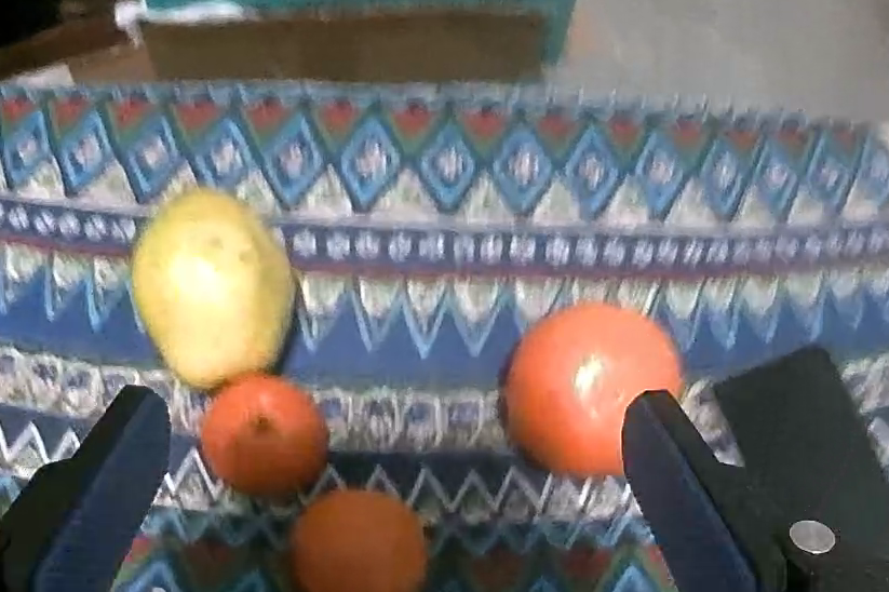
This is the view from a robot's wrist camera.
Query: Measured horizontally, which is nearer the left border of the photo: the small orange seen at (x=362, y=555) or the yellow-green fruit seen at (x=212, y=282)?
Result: the yellow-green fruit
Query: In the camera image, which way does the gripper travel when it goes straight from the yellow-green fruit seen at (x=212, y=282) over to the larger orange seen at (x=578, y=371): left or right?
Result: right
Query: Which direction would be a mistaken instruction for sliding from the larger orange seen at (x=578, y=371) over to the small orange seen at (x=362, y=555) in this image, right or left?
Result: right
